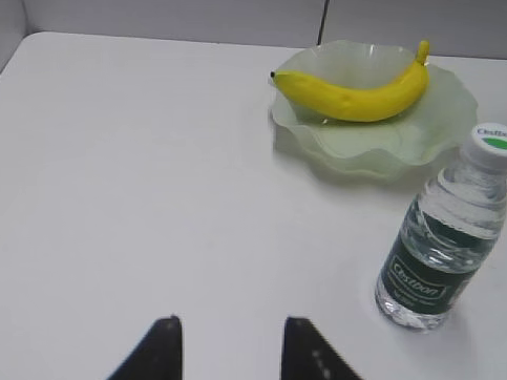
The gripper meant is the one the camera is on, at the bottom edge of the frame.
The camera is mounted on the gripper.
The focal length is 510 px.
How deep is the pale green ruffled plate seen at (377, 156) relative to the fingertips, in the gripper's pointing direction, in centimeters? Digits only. 37.2
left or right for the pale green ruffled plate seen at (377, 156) right
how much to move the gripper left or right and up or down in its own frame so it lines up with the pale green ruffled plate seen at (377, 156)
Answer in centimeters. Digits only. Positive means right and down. [14.2, 4.6]
